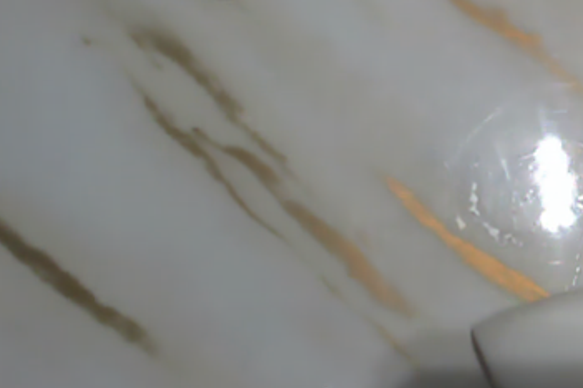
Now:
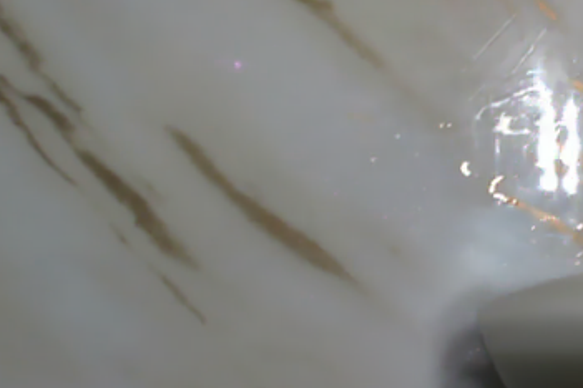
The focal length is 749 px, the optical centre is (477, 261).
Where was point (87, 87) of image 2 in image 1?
[287, 138]
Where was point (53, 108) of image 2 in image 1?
[253, 162]
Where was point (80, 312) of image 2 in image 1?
[290, 370]
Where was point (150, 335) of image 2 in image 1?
out of view
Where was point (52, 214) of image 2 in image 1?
[256, 270]
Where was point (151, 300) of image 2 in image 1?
[365, 352]
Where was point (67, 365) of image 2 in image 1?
out of view
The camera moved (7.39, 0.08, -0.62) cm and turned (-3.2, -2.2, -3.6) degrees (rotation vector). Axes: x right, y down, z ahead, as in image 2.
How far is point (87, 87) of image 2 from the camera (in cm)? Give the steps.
Same point in image 1: (287, 138)
Lens distortion: small
Without the rotation = (287, 138) rotated by (3.2, 2.2, 3.6) degrees = (325, 85)
Shift in x = 325 − 87 = 238 px
Pixels from centre = 325 − 477 = -152 px
Depth = (focal length × move right − pixels from centre × move ahead) ÷ shift = (749 × 7.39 − (-152) × (-0.62)) ÷ 238 = (5535.11 − 94.24) ÷ 238 = 5440.87 ÷ 238 = 22.9 cm
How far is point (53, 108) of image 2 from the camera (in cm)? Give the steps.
Same point in image 1: (253, 162)
Lens distortion: small
Without the rotation = (253, 162) rotated by (3.2, 2.2, 3.6) degrees = (290, 107)
Shift in x = 290 − 53 = 237 px
Pixels from centre = 290 − 477 = -187 px
Depth = (focal length × move right − pixels from centre × move ahead) ÷ shift = (749 × 7.39 − (-187) × (-0.62)) ÷ 237 = (5535.11 − 115.94) ÷ 237 = 5419.17 ÷ 237 = 22.9 cm
